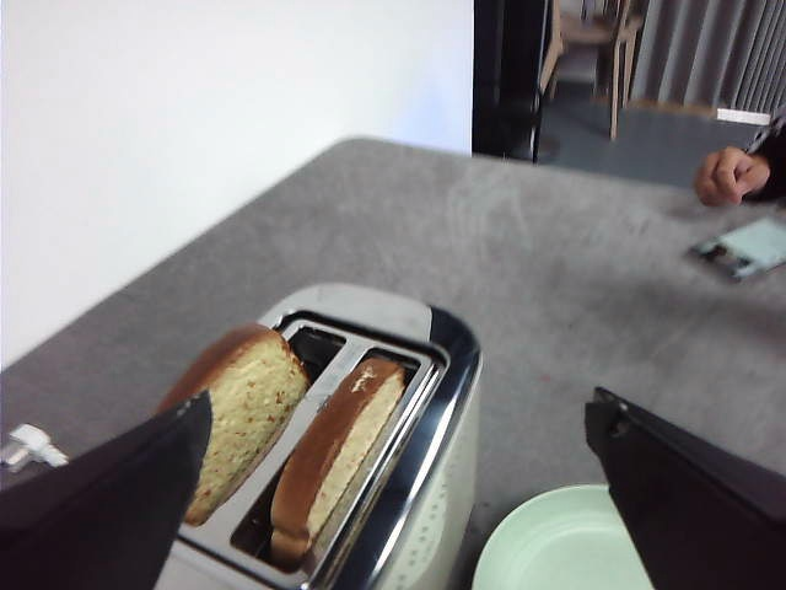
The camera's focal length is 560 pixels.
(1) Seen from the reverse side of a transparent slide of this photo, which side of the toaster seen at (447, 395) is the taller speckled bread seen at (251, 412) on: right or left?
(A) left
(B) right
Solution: (B) right
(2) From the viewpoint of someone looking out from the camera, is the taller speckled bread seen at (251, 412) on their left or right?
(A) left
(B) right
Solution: (A) left
